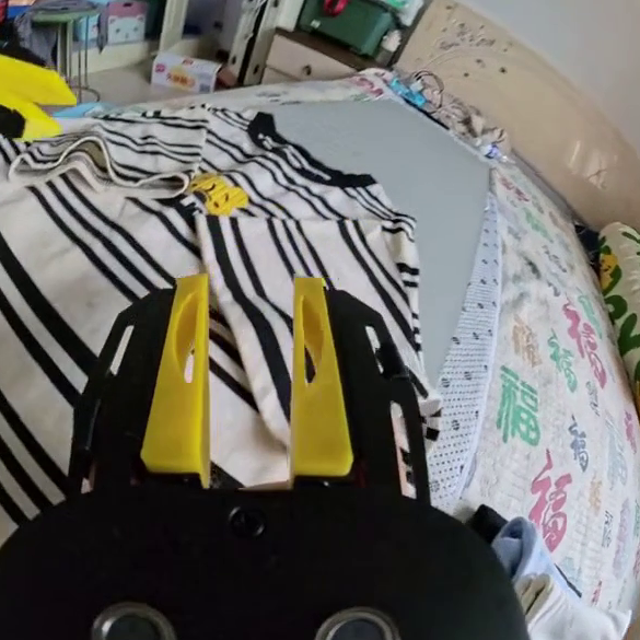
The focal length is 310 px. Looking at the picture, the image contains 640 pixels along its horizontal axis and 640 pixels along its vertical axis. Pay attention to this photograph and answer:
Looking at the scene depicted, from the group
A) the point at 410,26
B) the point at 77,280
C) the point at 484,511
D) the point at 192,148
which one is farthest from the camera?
the point at 410,26

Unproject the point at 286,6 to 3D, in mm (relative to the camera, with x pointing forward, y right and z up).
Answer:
(1052, -74, 1585)

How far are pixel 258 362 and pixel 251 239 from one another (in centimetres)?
12.1

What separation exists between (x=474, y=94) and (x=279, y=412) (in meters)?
1.909

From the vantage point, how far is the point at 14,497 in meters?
0.098

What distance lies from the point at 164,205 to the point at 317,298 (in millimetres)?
221

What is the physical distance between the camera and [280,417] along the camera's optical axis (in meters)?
0.198

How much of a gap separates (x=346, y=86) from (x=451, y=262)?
0.810m

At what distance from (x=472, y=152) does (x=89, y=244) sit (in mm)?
1256

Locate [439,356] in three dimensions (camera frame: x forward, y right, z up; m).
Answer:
(0.308, 0.122, -0.038)

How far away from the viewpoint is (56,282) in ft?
0.540

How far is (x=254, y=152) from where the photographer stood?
351 mm

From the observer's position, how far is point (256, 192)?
308mm

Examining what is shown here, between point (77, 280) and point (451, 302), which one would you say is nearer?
point (77, 280)

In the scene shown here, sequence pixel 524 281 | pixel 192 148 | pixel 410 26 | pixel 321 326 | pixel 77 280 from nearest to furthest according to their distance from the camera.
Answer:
pixel 321 326 → pixel 77 280 → pixel 192 148 → pixel 524 281 → pixel 410 26

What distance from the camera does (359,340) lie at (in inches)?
3.63

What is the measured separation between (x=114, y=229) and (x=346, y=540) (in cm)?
26.3

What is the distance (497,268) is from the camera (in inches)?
19.41

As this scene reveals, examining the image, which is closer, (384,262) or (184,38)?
(384,262)

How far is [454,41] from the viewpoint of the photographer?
3.841ft

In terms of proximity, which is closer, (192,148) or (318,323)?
(318,323)

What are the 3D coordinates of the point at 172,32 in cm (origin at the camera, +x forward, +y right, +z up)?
(118.7, -80.6, 174.3)

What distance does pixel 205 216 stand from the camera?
25.5cm
